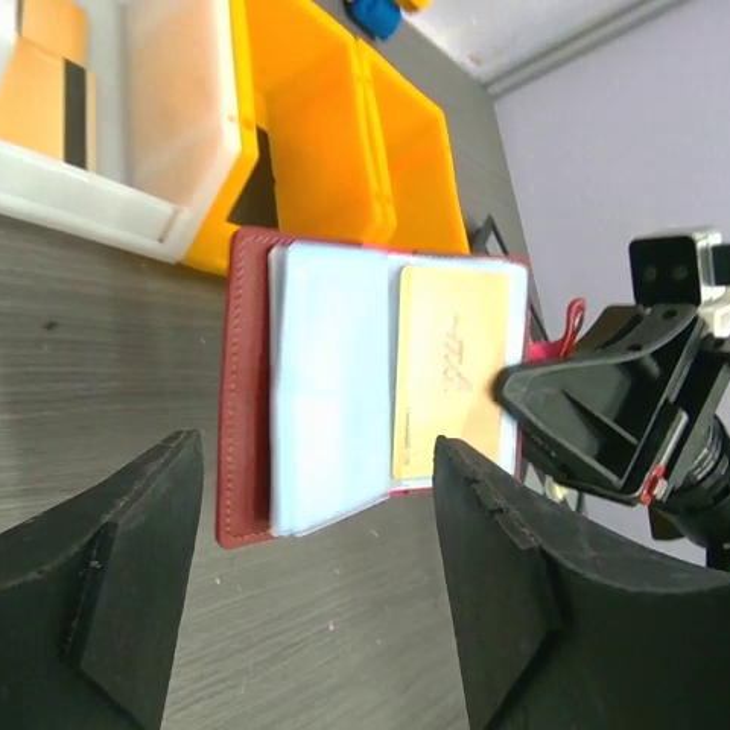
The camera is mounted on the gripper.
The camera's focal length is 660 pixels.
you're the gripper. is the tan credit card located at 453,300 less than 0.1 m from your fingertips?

Nope

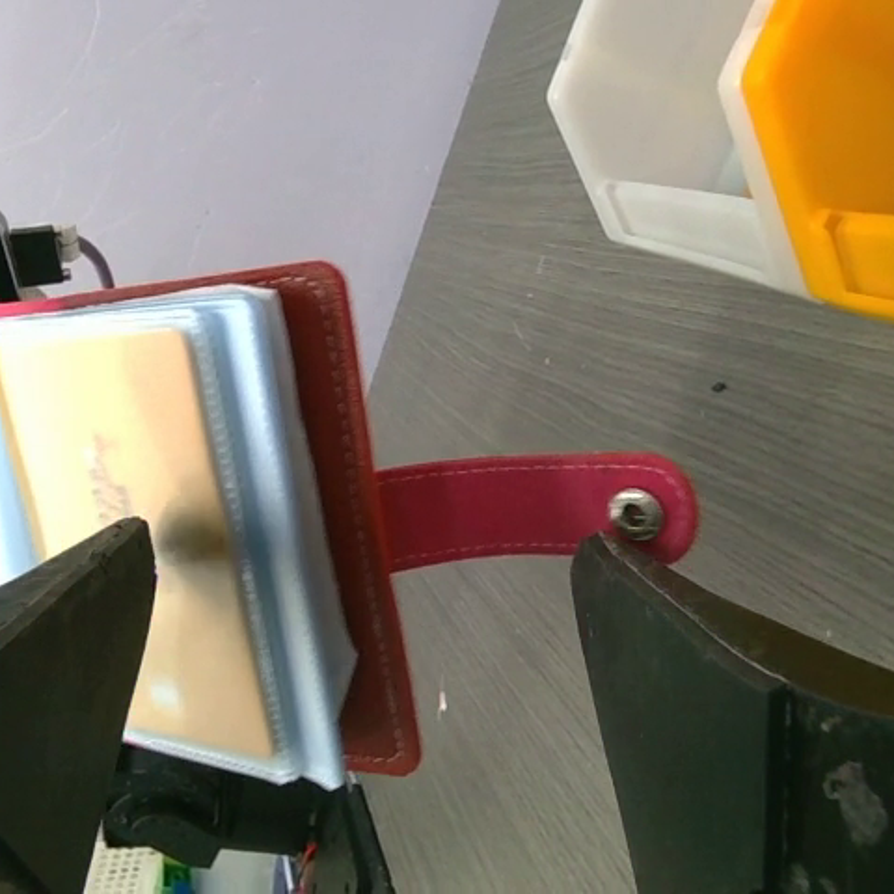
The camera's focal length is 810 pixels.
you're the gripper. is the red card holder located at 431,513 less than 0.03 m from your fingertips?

Yep

